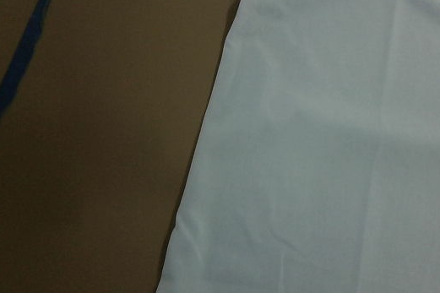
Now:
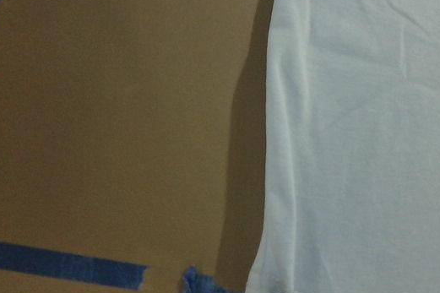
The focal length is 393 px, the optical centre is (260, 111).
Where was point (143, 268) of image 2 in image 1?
out of view
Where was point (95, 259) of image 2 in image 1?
out of view
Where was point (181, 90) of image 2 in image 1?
out of view
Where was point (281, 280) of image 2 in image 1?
out of view
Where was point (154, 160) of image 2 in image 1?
out of view
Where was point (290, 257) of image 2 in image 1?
out of view
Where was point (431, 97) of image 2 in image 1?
out of view
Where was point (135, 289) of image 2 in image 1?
out of view
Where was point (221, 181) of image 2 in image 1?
out of view
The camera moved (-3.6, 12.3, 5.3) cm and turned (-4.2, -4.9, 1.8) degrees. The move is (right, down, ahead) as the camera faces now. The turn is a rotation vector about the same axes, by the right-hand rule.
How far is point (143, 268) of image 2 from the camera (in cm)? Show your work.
Same point in image 1: out of view, so can't triangulate
Depth ≈ 17.0 cm
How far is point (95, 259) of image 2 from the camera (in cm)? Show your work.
Same point in image 1: out of view, so can't triangulate
Depth ≈ 16.6 cm
